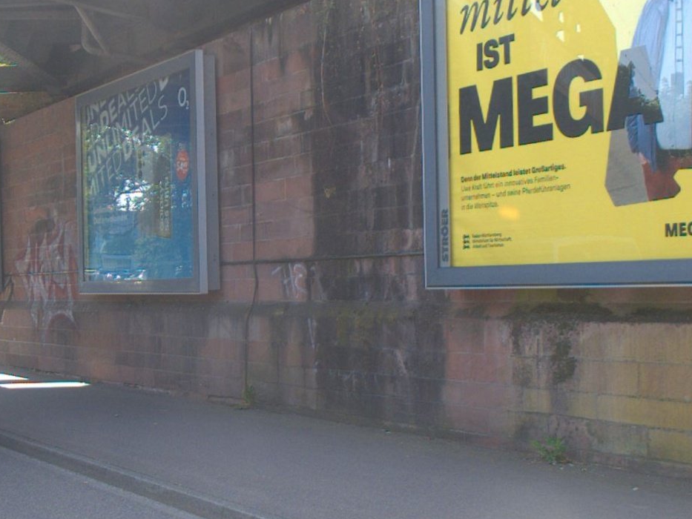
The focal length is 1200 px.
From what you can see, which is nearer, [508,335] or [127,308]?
[508,335]

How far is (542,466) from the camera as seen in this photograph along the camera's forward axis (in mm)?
9439

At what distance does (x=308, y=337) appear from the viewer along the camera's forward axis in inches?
499

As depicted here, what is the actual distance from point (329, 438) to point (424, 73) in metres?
3.31

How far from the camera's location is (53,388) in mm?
16814

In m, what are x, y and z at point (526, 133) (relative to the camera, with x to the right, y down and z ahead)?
(1.43, -0.96, 9.77)

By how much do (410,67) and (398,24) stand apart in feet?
1.37

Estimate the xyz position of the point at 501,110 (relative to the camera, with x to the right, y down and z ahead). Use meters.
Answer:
(1.27, -1.18, 10.10)

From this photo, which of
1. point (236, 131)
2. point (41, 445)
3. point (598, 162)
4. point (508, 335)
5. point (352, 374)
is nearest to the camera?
point (598, 162)

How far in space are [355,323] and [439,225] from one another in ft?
5.83

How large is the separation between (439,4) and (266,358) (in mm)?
4515

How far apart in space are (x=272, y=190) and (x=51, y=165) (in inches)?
259

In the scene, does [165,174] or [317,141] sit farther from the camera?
[165,174]

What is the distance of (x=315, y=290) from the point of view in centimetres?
1270

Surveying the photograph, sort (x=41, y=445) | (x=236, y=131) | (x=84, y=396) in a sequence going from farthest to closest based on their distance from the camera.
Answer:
(x=84, y=396) → (x=236, y=131) → (x=41, y=445)

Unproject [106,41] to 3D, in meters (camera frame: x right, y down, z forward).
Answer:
(-3.92, -3.40, 19.46)

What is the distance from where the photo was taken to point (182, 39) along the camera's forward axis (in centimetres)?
1729

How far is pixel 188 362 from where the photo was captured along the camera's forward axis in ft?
48.7

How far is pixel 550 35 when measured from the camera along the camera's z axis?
959 cm

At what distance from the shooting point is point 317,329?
12.5 metres

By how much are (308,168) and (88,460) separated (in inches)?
164

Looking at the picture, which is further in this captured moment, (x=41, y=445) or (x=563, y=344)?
(x=41, y=445)

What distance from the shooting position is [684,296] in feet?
29.2
